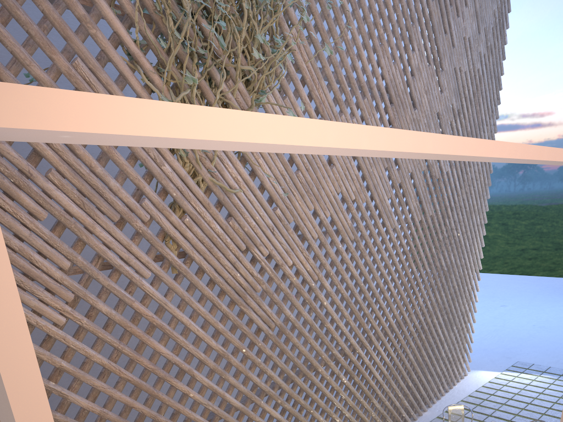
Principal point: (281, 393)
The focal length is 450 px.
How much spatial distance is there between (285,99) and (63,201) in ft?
3.87

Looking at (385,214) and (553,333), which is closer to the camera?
(385,214)

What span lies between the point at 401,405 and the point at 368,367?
2.84ft

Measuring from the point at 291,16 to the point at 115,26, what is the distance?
92cm

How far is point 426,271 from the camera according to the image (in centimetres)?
361

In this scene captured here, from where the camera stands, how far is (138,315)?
1720 mm

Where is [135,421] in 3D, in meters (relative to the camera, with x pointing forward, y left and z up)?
(1.82, 0.59, -0.11)

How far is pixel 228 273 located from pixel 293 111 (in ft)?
2.70

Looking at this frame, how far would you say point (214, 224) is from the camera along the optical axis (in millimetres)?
1836

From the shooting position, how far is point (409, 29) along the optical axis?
2.69 m

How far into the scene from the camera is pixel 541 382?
4739 millimetres

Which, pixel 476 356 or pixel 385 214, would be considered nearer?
pixel 385 214

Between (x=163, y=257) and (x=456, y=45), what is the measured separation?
9.53 feet

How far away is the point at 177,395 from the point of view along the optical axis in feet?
11.8

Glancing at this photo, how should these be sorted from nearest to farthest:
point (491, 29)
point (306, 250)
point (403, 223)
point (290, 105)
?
point (290, 105)
point (306, 250)
point (403, 223)
point (491, 29)

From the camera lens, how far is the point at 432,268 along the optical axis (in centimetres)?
369

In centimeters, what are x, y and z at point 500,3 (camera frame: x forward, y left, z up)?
(368, -178, 317)

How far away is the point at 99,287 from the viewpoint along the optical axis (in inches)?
117

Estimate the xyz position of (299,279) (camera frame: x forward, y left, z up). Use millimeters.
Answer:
(4270, -174, 1071)

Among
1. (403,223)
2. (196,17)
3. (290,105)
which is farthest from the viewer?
(403,223)

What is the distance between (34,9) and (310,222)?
186cm

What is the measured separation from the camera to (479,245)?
4475 millimetres

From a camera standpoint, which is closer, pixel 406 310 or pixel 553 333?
pixel 406 310
